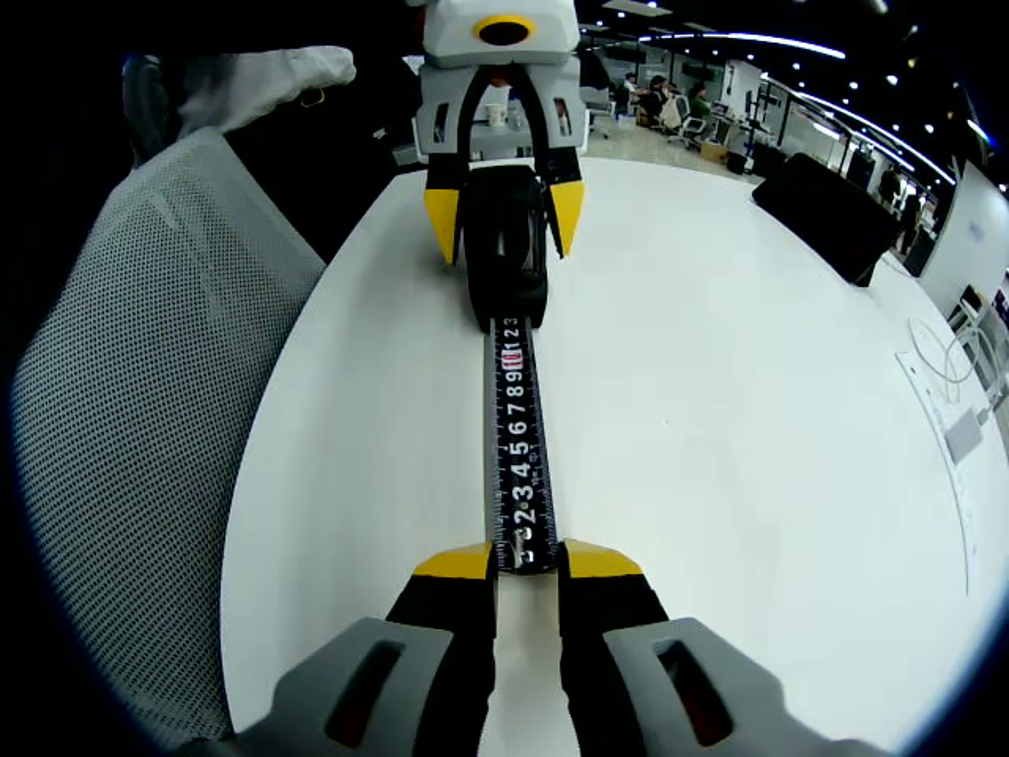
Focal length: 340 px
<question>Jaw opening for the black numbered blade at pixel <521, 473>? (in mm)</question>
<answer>22</answer>
